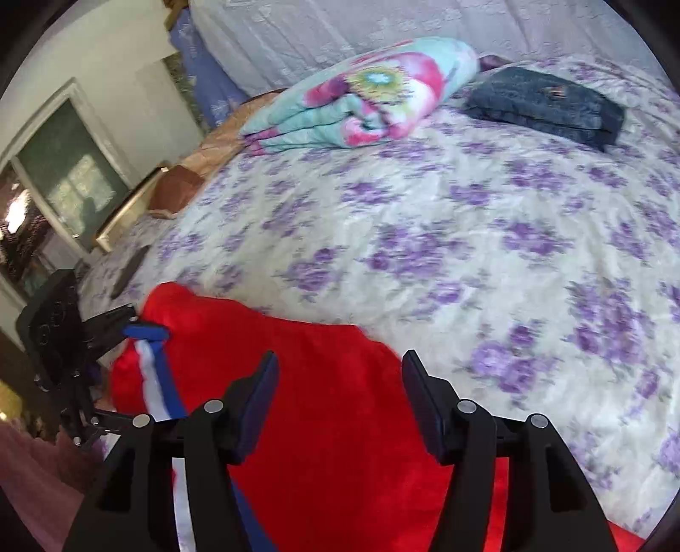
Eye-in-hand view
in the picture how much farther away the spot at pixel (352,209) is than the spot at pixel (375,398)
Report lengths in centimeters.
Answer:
About 11.3 cm
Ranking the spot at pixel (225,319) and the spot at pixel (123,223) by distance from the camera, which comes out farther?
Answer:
The spot at pixel (123,223)
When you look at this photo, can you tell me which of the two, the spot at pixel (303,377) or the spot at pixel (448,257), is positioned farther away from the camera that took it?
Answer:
The spot at pixel (448,257)
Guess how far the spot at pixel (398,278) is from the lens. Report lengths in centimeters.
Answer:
About 18.5 cm
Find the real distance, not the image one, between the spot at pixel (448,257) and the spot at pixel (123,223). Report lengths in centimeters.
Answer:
About 155.1 cm
